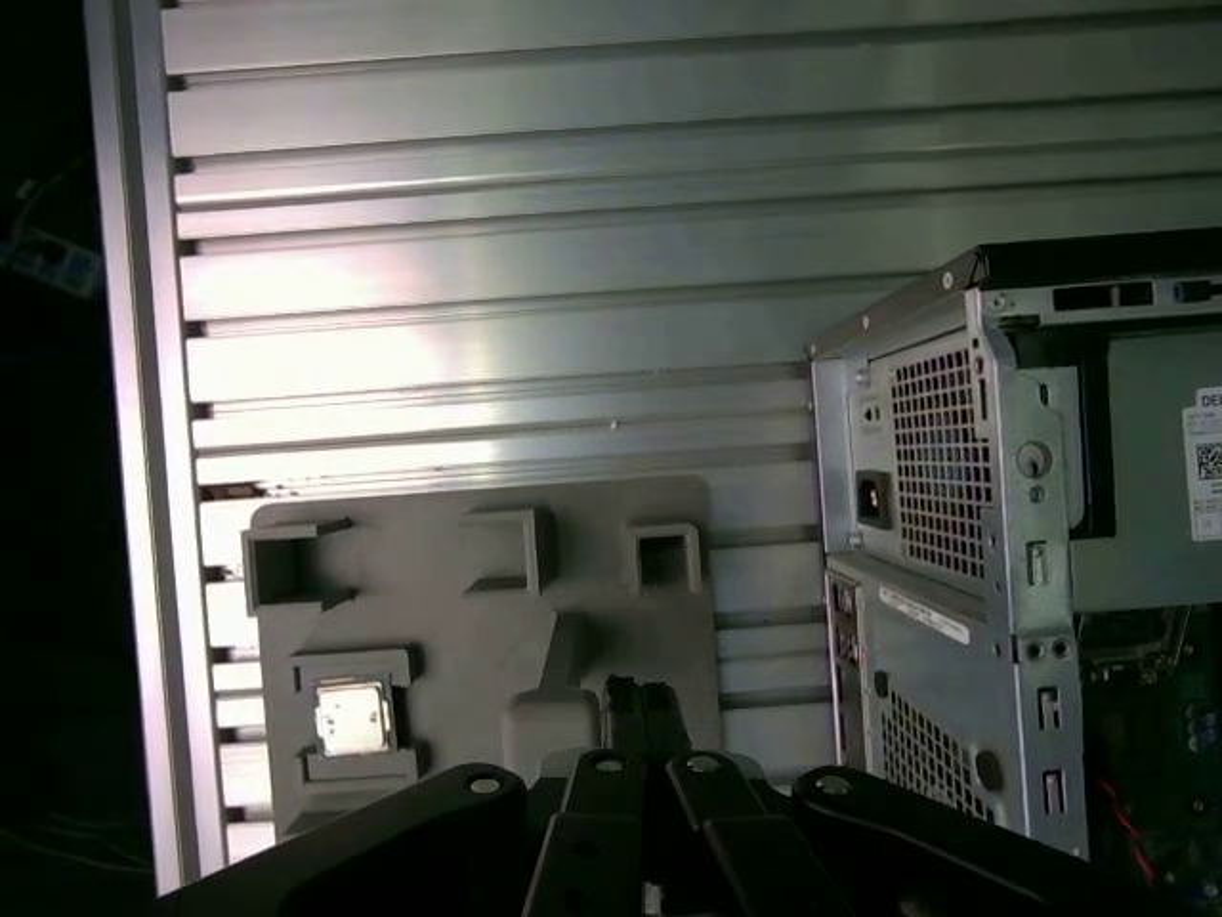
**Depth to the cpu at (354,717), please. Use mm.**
Somewhere near 349 mm.

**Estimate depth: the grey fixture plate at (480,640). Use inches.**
I'd estimate 14.2 in.

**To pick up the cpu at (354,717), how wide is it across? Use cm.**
Maybe 3.5 cm.

